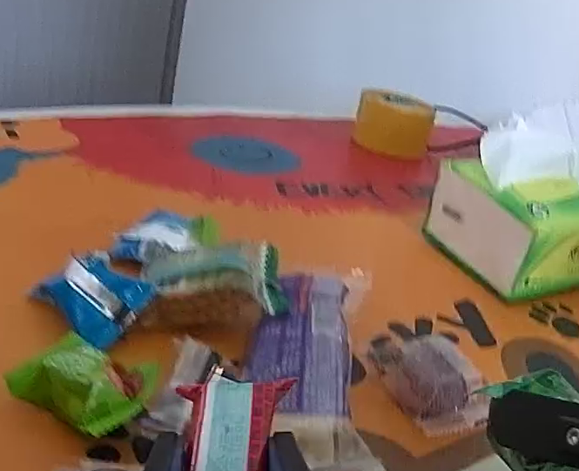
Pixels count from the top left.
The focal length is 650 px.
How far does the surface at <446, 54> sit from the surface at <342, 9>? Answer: 0.32 meters
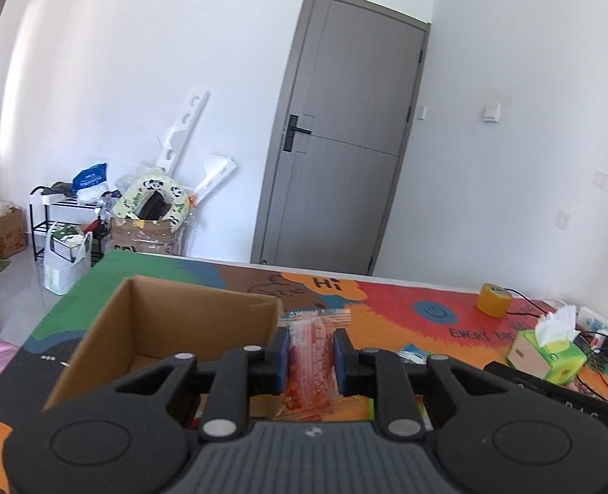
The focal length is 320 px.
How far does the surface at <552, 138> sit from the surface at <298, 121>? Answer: 1.41 meters
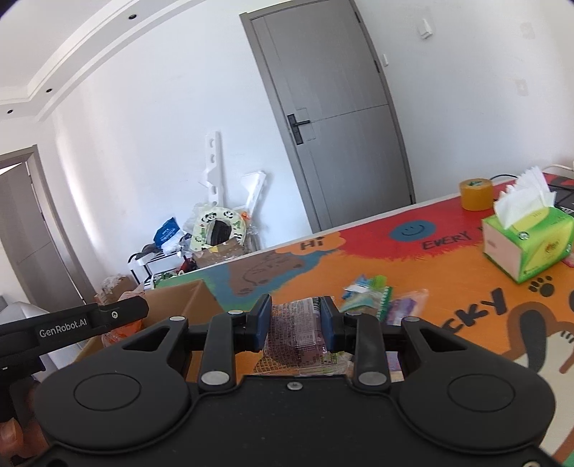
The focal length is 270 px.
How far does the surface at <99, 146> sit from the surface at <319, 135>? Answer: 1.93 meters
